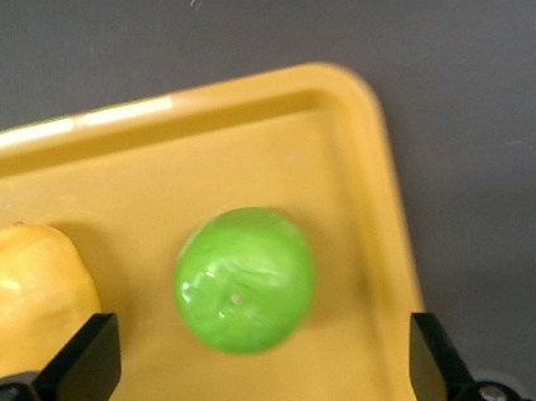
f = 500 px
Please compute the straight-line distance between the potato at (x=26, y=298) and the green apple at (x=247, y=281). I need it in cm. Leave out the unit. 10.8
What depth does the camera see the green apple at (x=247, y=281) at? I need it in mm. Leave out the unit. 231
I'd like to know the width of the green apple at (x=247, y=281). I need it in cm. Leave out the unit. 6.8
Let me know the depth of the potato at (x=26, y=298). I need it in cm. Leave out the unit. 23.7
